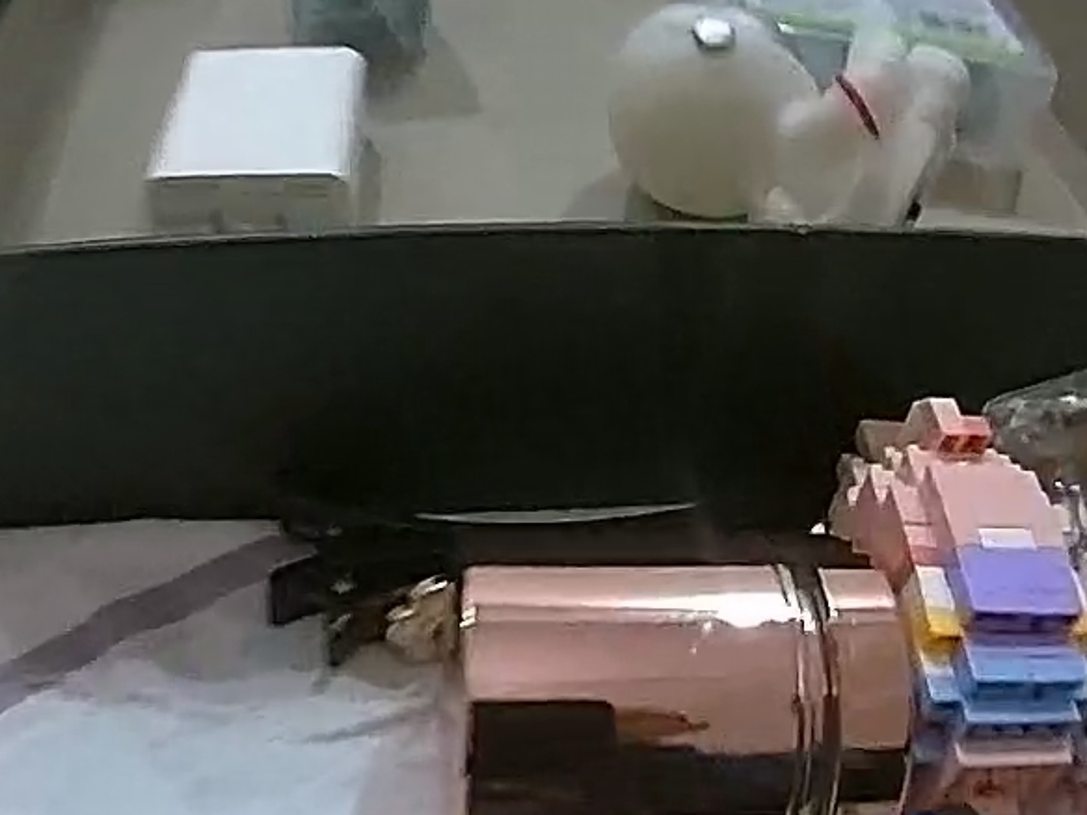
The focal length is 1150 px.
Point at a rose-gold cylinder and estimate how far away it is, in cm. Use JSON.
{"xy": [669, 732], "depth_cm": 11.8}
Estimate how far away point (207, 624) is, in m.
0.169
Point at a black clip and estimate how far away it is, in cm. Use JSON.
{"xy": [337, 564], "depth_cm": 16.8}
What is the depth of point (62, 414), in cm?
16.3
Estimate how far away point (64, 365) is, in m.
0.156
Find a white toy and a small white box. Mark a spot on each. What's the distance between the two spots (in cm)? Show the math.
White toy: at (762, 118), depth ≈ 19.5 cm
Small white box: at (263, 136), depth ≈ 21.4 cm
Offset across the image ≈ 9.2 cm
Depth offset = 21.4 − 19.5 = 1.9 cm
Straight-line distance = √(offset across the image² + depth offset²) = √(9.2² + 1.9²) = 9.4 cm
